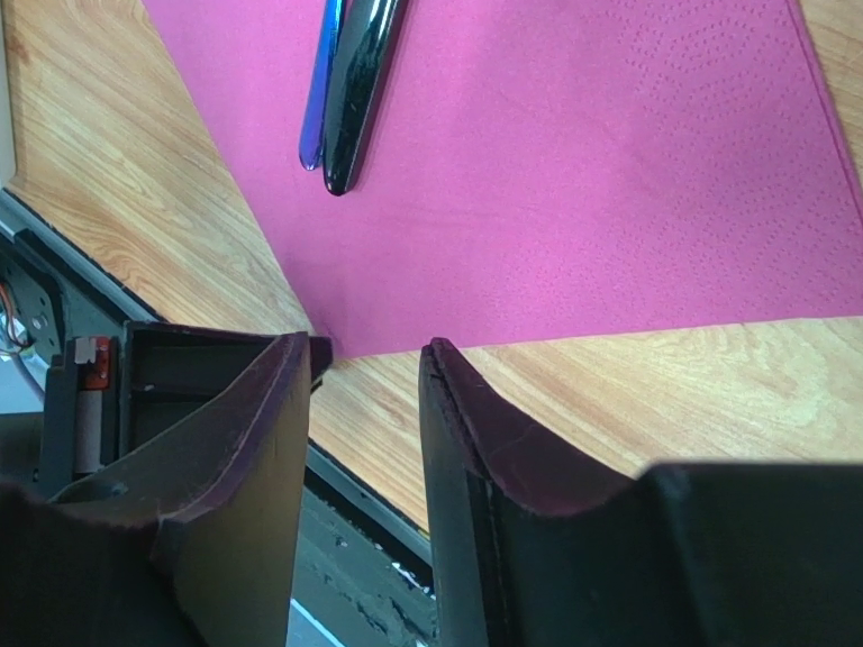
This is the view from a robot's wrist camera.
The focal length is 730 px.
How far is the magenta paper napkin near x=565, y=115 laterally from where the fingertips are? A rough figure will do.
right: 5 centimeters
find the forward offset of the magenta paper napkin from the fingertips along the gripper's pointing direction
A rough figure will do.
approximately 7 centimeters
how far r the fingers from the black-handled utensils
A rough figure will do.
approximately 10 centimeters
